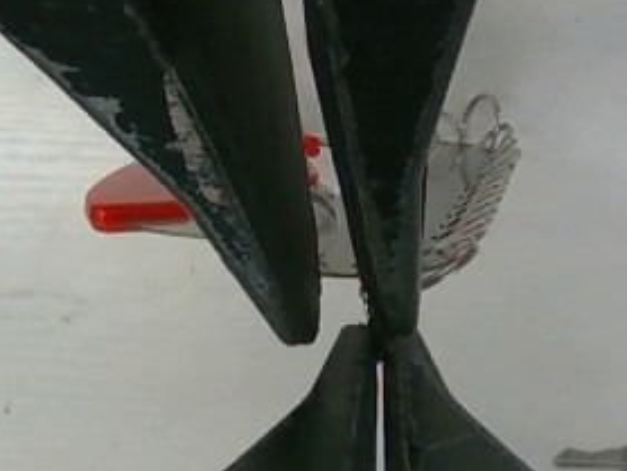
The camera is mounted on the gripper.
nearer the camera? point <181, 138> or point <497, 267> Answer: point <181, 138>
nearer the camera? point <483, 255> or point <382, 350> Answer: point <382, 350>
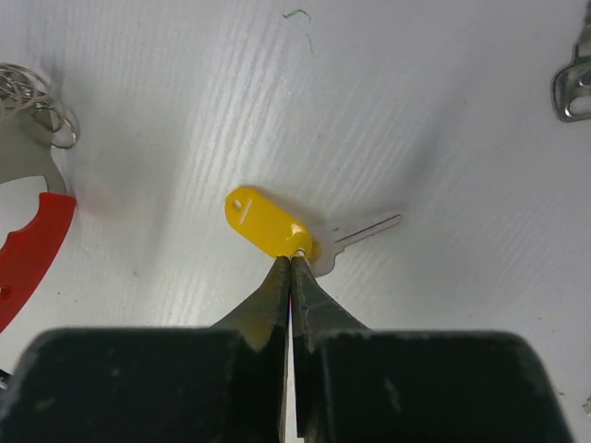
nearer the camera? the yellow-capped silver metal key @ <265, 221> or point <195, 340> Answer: point <195, 340>
